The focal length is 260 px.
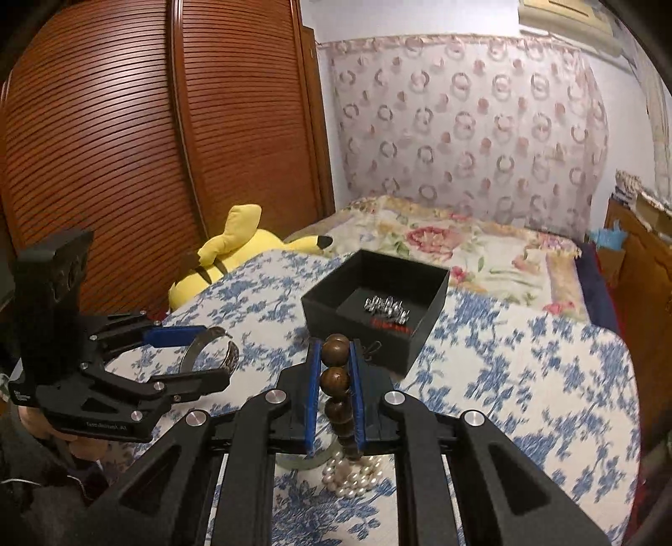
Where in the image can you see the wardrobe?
[105, 139]

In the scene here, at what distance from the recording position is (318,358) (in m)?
0.104

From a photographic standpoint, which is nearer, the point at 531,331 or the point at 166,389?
the point at 166,389

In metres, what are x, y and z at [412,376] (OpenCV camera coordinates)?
(0.079, 0.094, 0.243)

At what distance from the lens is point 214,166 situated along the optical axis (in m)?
0.836

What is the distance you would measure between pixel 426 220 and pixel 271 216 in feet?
2.623

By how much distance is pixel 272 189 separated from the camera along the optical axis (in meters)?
1.126

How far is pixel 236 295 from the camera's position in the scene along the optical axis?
0.406m

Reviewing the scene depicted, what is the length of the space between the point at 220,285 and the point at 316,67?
2.232 metres

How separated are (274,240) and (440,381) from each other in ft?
2.216

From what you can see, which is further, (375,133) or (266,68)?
(375,133)

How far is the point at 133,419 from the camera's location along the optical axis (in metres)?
0.089

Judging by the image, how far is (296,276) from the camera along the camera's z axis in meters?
0.431

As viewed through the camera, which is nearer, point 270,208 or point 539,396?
point 539,396

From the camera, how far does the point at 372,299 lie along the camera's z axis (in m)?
0.351

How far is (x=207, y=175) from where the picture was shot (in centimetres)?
82.0

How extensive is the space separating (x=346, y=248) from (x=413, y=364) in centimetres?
83.0

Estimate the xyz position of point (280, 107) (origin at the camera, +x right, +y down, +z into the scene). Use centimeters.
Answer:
(-25.9, -83.6, 100.7)
